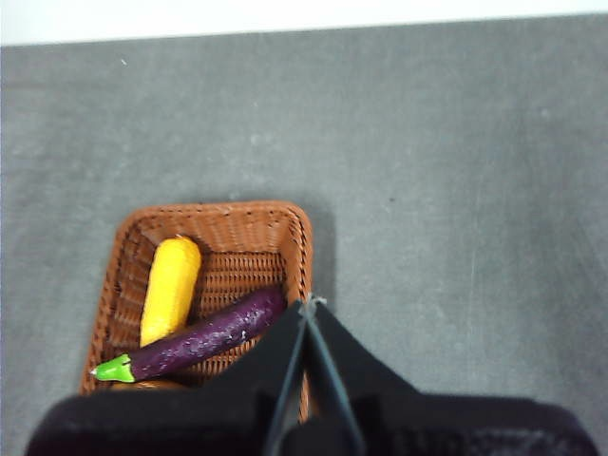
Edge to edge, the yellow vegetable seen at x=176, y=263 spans 4.1 centimeters.
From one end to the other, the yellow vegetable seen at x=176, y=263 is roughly 10.1 centimeters.
